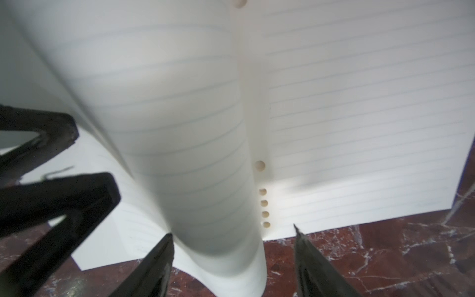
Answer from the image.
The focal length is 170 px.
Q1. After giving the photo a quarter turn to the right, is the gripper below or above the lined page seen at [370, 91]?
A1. above

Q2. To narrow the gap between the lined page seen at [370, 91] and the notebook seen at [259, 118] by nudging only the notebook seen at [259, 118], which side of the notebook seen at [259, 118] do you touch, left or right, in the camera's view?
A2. left

